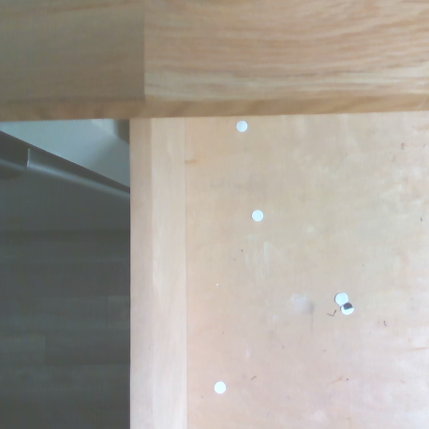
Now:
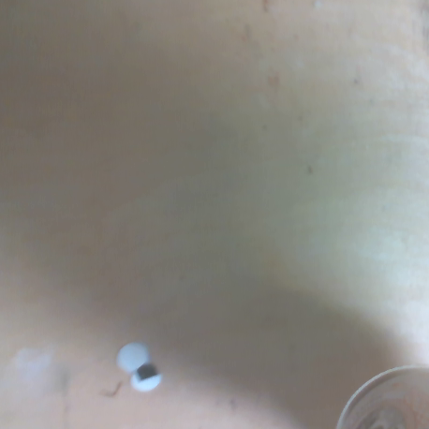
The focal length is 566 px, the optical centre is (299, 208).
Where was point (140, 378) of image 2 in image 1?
[345, 309]
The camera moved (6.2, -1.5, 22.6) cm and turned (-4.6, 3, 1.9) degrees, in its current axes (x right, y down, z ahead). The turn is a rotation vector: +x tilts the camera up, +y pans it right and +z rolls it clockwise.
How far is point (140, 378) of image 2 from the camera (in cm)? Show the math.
Same point in image 1: (345, 309)
Lens distortion: small
Without the rotation = (345, 309) rotated by (4.6, -3, -1.9) degrees = (317, 261)
Shift in x = 317 - 140 = 177 px
Pixels from centre = 317 - 299 = 18 px
Depth = (focal length · move right - pixels from centre · move ahead) / shift = (566 · 6.2 - 18 · 22.6) / 177 = (3509.2 - 406.8) / 177 = 3102.4 / 177 = 17.5 cm
